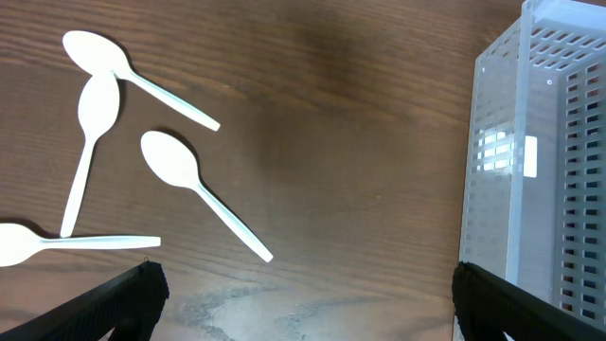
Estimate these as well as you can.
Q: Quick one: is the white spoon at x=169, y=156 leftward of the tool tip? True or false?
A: True.
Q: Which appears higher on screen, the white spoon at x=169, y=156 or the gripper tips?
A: The white spoon at x=169, y=156.
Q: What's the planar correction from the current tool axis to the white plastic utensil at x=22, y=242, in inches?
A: 10.2 left; 4.3 down
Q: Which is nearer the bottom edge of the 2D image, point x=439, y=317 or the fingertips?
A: Point x=439, y=317.
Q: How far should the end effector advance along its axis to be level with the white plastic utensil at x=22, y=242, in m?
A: 0.149
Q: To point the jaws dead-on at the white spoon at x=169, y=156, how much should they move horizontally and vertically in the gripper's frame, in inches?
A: 5.2 left; 1.8 down
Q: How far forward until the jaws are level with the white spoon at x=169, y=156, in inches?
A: 8.0
